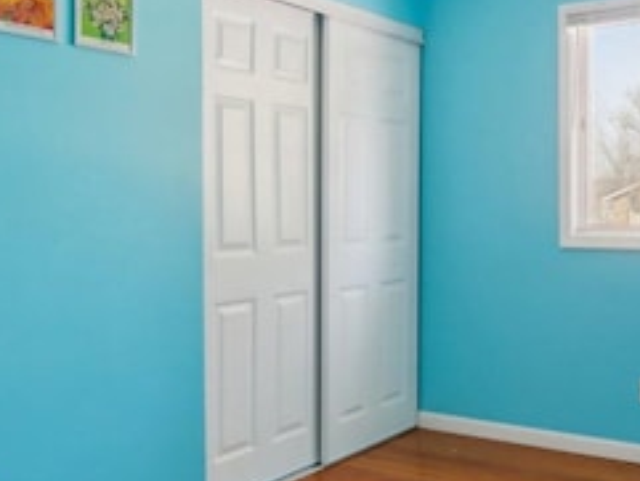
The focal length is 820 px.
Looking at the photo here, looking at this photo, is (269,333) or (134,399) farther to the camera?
(269,333)

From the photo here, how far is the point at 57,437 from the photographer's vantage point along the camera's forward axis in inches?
109

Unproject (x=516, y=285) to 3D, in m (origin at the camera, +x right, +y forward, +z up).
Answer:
(1.00, 4.07, -0.23)

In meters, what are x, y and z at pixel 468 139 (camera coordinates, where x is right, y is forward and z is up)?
(0.79, 4.21, 0.53)

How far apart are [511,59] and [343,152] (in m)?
0.99

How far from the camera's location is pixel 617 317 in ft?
12.2

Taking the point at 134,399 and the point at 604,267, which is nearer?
the point at 134,399

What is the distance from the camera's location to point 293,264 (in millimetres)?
3661

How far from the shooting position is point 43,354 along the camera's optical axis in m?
2.71

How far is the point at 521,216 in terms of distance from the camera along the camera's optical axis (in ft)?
13.2

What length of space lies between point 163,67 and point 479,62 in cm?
181

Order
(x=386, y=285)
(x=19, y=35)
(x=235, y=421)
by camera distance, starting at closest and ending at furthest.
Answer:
(x=19, y=35), (x=235, y=421), (x=386, y=285)

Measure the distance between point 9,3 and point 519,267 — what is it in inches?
101

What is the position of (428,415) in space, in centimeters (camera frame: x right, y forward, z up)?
(60, 443, -94)

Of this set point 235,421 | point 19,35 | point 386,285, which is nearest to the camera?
point 19,35

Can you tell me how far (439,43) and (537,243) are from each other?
119 cm

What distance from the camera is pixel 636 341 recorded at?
3.68 metres

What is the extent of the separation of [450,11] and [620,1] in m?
0.93

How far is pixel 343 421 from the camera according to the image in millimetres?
3961

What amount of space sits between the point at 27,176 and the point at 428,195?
2.25 metres

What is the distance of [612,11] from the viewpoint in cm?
369

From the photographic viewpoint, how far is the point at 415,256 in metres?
4.38
